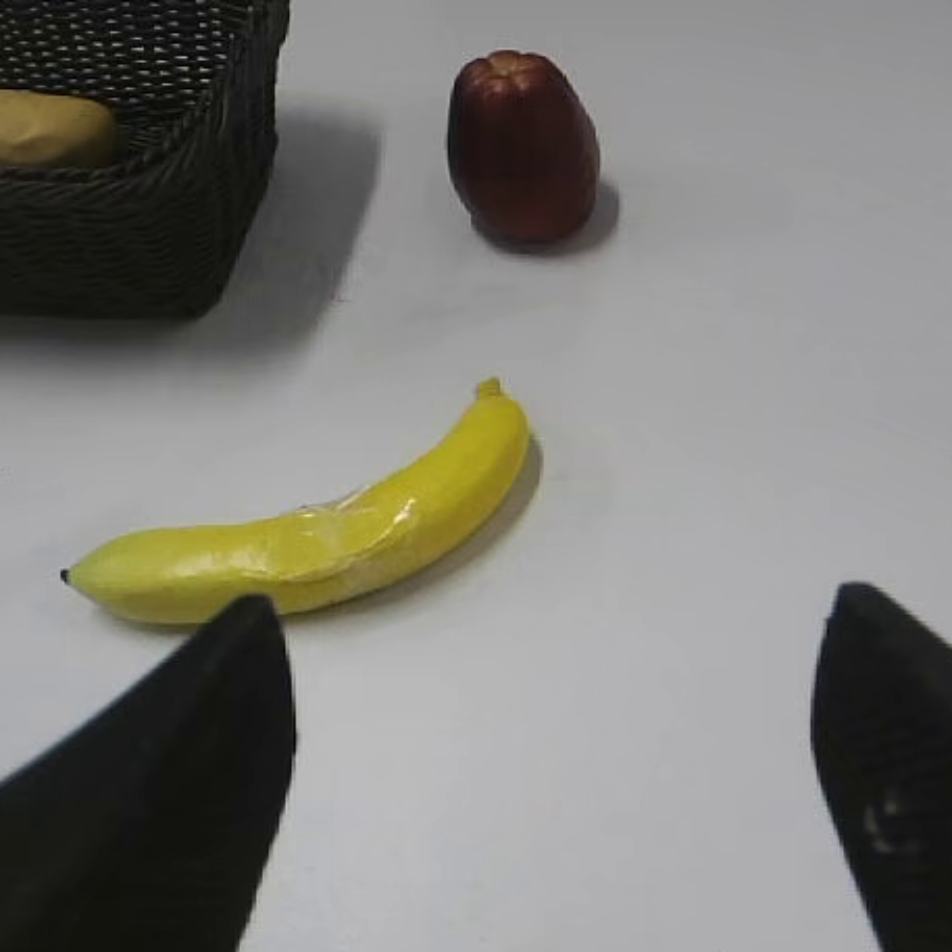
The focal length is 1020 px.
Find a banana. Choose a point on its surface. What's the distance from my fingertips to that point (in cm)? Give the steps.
Where the fingertips would meet: pixel (557, 676), depth ~ 12.1 cm
Banana: pixel (323, 553), depth ~ 35.6 cm
Ahead = object depth - fingertip depth = 35.6 - 12.1 = 23.5 cm
Right of the fingertips ~ -8.3 cm
Down from the fingertips ~ 0.6 cm
Distance = sqrt(ahead**2 + right**2 + down**2) = sqrt(23.5**2 + (-8.3)**2 + 0.6**2) = 24.9 cm
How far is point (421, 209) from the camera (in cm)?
51.4
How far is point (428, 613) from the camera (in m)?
0.373
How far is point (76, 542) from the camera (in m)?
0.400
